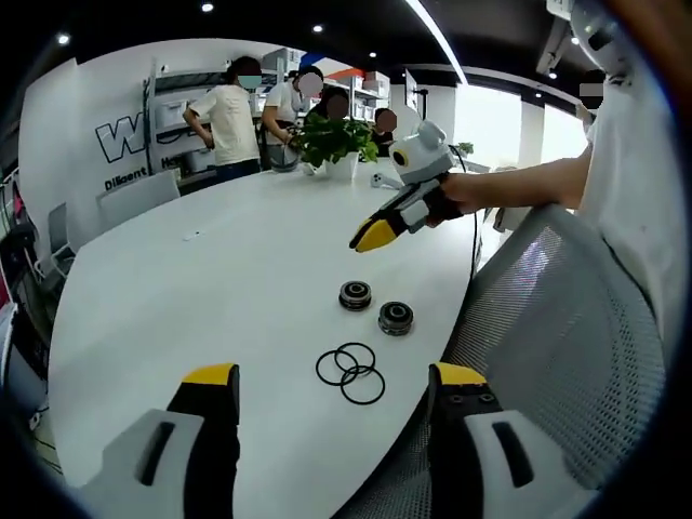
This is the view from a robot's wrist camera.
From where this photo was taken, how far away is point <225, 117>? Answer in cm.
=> Seen from the camera, point <225, 117> lies at a depth of 113.1 centimeters.
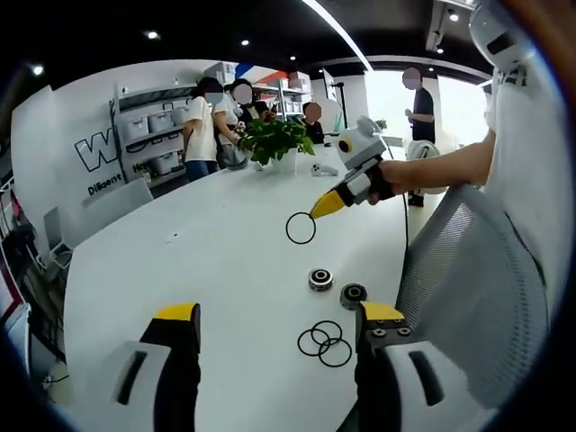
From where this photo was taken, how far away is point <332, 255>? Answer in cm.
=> Seen from the camera, point <332, 255> lies at a depth of 37.4 centimeters.
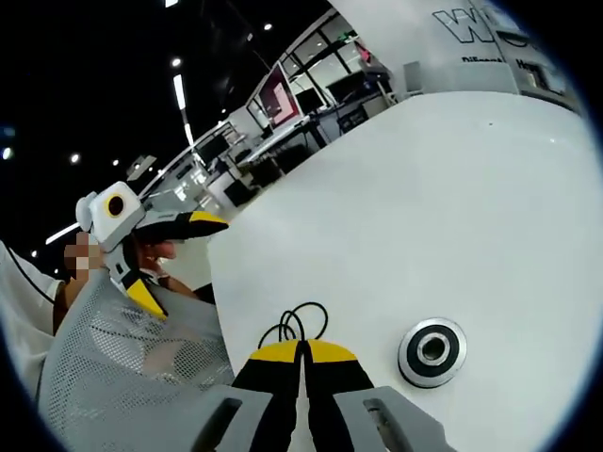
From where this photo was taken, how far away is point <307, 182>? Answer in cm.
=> Seen from the camera, point <307, 182> lies at a depth of 42.7 centimeters.
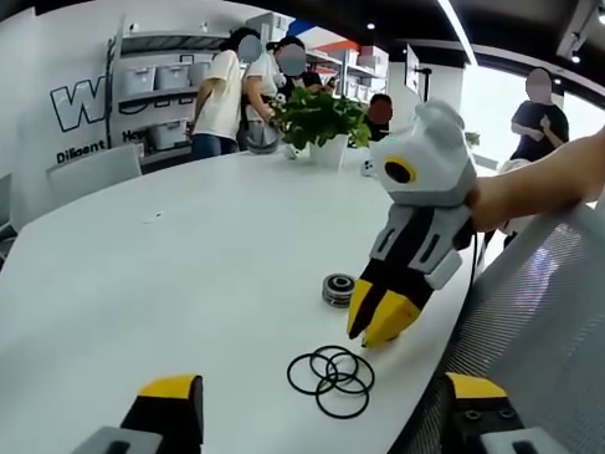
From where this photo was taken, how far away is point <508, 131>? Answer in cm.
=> Seen from the camera, point <508, 131> lies at a depth of 379.2 centimeters.
